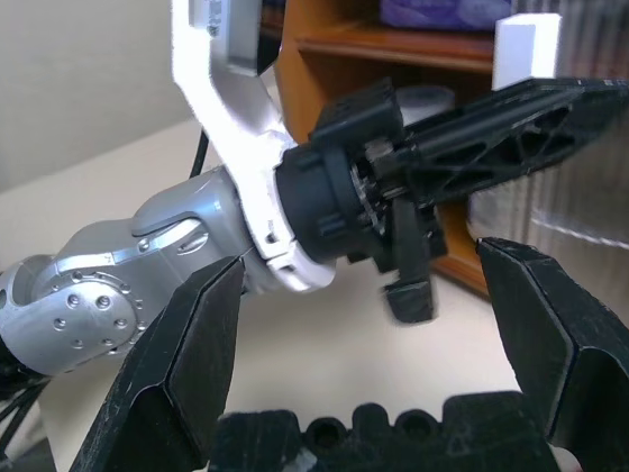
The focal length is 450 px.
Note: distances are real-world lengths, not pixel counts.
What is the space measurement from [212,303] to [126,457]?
0.033m

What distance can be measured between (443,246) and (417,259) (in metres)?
0.047

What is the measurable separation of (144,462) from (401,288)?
8.1cm

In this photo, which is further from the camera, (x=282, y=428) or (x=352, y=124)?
(x=352, y=124)

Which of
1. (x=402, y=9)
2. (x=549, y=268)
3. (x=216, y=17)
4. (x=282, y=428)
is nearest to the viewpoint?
(x=282, y=428)

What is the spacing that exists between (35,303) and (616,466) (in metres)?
0.194

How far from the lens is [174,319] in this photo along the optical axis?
0.079 meters

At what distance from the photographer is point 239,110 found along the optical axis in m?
0.143

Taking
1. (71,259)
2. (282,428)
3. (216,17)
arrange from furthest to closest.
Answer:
(71,259)
(216,17)
(282,428)

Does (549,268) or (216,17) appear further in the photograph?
(216,17)

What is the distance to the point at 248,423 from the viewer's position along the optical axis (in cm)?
6.2

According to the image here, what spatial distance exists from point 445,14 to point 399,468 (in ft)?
0.975

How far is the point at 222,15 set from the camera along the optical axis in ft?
0.386

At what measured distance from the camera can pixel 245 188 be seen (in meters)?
0.146

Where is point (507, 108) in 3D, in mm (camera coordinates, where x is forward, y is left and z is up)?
(133, -58, 39)

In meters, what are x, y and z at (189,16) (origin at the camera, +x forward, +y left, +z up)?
(0.119, 0.035, 0.061)

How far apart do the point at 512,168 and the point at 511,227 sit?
15.6 centimetres

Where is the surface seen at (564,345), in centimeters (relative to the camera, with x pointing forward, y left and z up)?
(6.9, -3.9, -1.7)

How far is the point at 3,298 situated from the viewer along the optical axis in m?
0.182

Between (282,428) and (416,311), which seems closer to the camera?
(282,428)

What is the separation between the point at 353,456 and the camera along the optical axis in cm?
5.9

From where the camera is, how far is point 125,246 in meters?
0.168

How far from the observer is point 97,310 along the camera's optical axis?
17.3 cm
